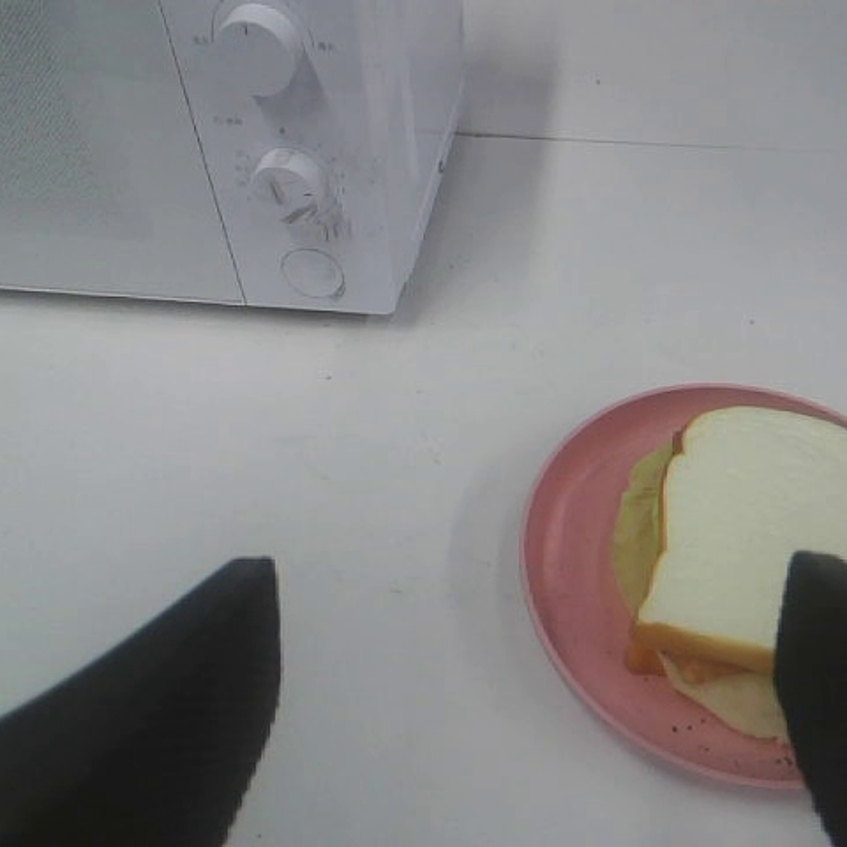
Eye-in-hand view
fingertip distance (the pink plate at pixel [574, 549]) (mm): 319
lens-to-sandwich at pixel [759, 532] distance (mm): 389
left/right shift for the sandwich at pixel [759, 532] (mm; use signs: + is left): -106
